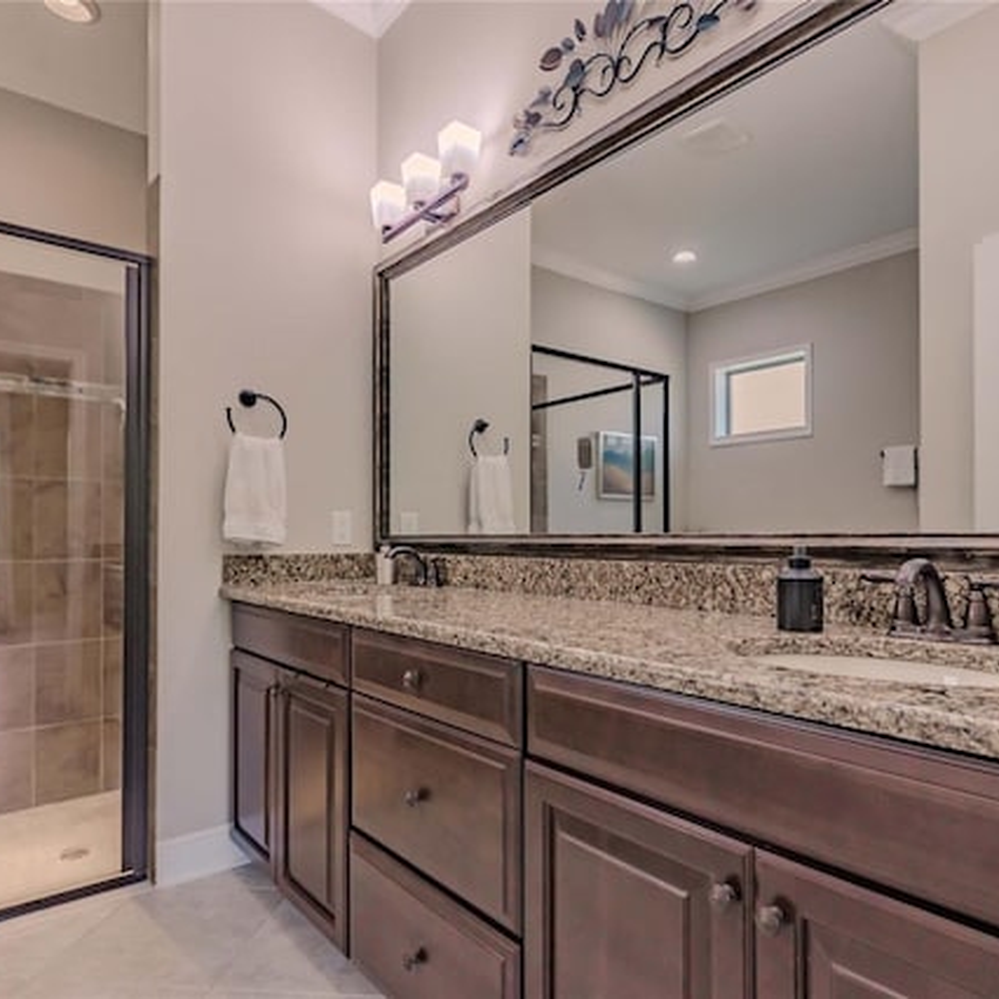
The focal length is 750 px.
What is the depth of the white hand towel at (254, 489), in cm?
229.1
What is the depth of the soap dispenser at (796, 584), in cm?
129.2
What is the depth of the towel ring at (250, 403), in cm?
235.9
